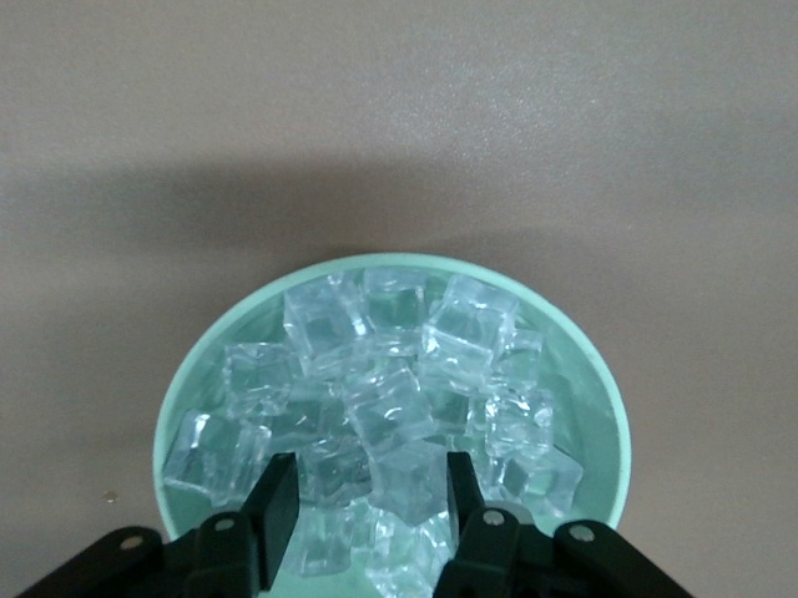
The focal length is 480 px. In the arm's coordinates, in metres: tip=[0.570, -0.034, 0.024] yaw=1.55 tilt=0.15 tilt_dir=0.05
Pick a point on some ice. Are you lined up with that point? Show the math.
Ice: at (412, 474)
Spot straight below the gripper: (370, 476)
Error right in the image ≈ 0.014 m
Error up in the image ≈ 0.010 m
Image right, in the arm's axes = (cos(yaw), sin(yaw)) = (cos(1.55), sin(1.55)) = (0.021, 1.000)
Image up, in the arm's axes = (-sin(yaw), cos(yaw)) = (-1.000, 0.021)
Move = error right · image right + error up · image up = 0.014 · (0.021, 1.000) + 0.010 · (-1.000, 0.021) = (-0.010, 0.014) m
Goal = tip + move = (0.570, -0.034) + (-0.010, 0.014) = (0.560, -0.020) m
Length of the move = √((-0.010)² + 0.014²) = 0.017 m
Lined up (within 0.02 m)? 0.017 < 0.02, so yes
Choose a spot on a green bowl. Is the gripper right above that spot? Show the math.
Green bowl: at (591, 424)
Spot straight below the gripper: (370, 476)
Error right in the image ≈ 0.066 m
Error up in the image ≈ 0.029 m
Image right, in the arm's axes = (cos(yaw), sin(yaw)) = (cos(1.55), sin(1.55)) = (0.021, 1.000)
Image up, in the arm's axes = (-sin(yaw), cos(yaw)) = (-1.000, 0.021)
Move = error right · image right + error up · image up = 0.066 · (0.021, 1.000) + 0.029 · (-1.000, 0.021) = (-0.028, 0.067) m
Goal = tip + move = (0.570, -0.034) + (-0.028, 0.067) = (0.542, 0.033) m
Length of the move = √((-0.028)² + 0.067²) = 0.073 m
Lined up (within 0.02 m)? 0.073 ≥ 0.02, so no
